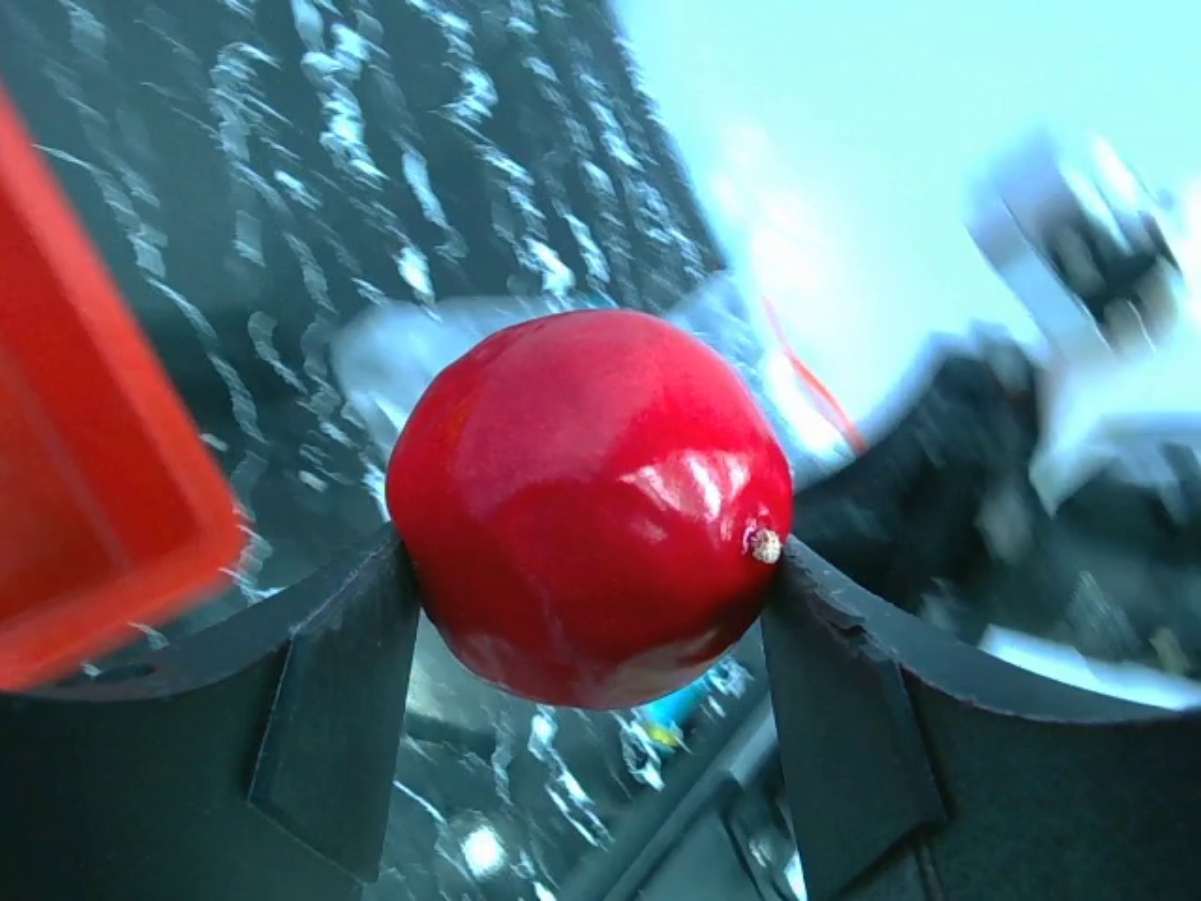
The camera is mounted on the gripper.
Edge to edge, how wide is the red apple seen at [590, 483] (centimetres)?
6.7 cm
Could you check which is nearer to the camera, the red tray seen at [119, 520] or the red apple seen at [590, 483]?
The red apple
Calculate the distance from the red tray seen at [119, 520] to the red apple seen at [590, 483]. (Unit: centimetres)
24.9 cm
